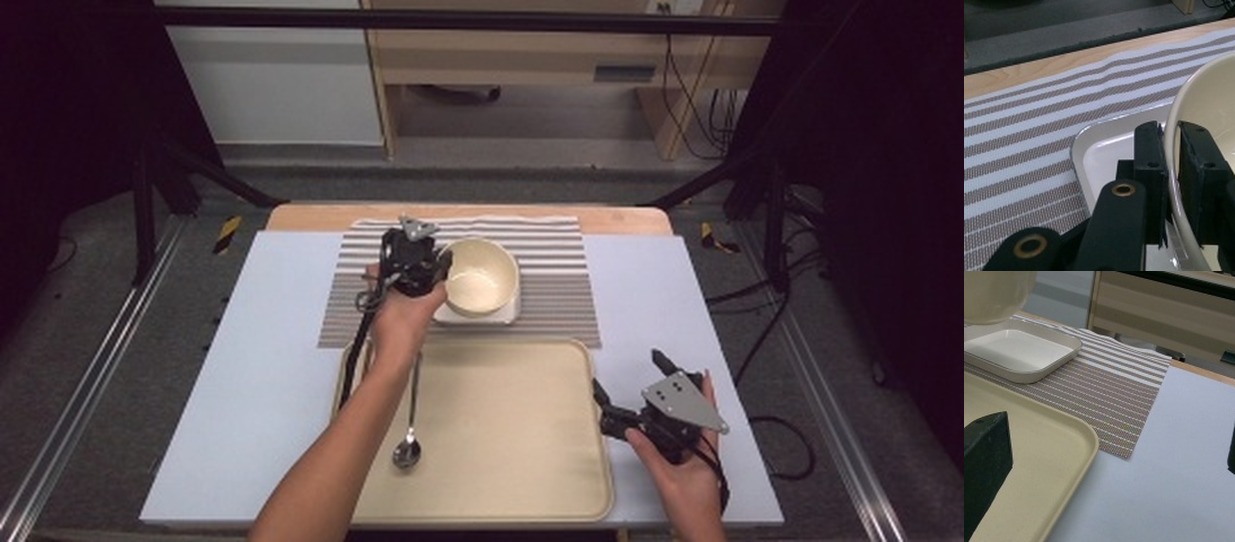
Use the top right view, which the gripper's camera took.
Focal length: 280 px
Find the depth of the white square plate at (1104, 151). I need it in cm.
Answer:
Roughly 25.1 cm.
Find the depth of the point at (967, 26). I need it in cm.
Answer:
Roughly 151.9 cm.
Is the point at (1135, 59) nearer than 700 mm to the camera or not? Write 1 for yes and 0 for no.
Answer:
1
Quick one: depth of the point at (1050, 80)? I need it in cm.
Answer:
The depth is 32.5 cm.
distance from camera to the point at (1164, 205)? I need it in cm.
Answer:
The depth is 7.4 cm.
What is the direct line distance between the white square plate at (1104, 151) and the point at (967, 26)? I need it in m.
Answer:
Roughly 1.540 m.
